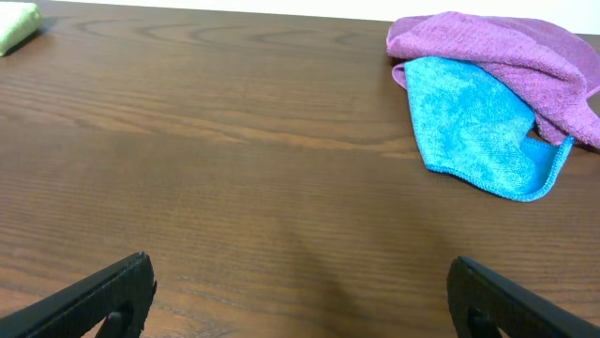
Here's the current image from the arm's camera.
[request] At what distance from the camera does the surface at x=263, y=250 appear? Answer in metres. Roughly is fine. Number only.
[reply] 0.24
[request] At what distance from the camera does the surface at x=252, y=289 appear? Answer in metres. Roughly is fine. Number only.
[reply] 0.22
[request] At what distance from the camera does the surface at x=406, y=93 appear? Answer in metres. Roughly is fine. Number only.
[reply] 0.39
